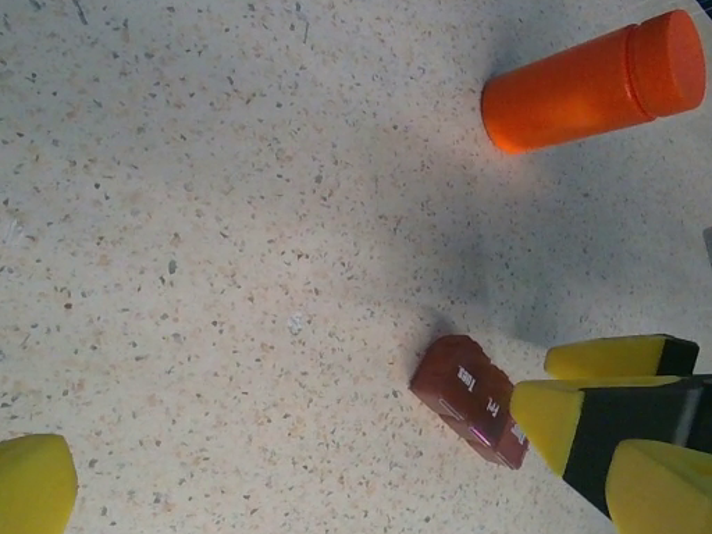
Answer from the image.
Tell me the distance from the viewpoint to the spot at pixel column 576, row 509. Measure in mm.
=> 392 millimeters
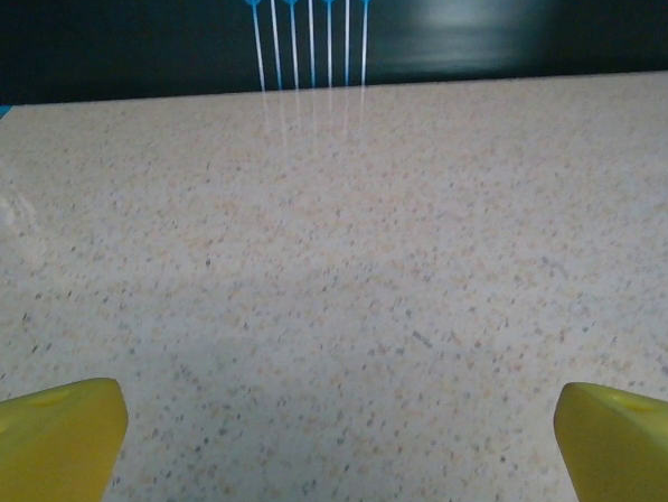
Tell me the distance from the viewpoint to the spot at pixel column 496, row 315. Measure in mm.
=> 243 millimeters
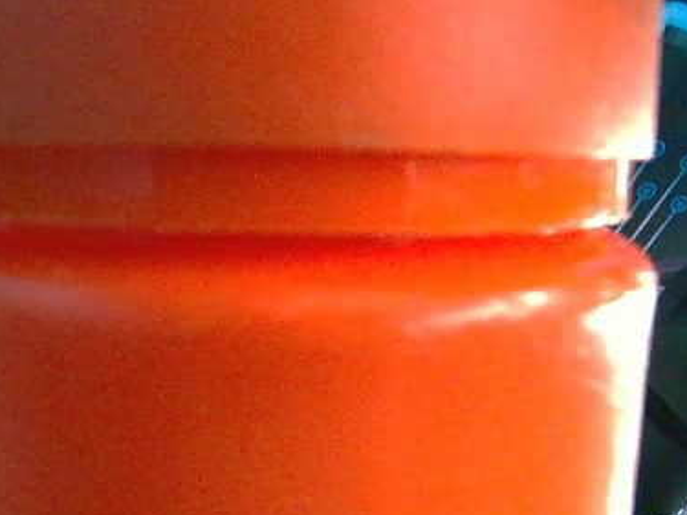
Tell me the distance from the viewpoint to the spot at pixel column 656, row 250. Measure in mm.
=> 732 millimeters
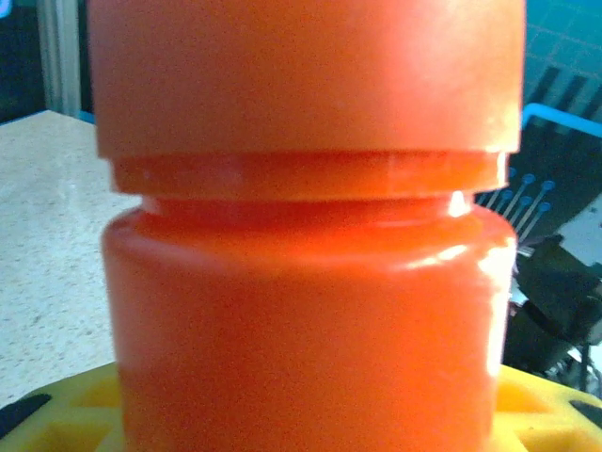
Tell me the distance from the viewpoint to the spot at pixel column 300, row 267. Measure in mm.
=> 42 millimeters
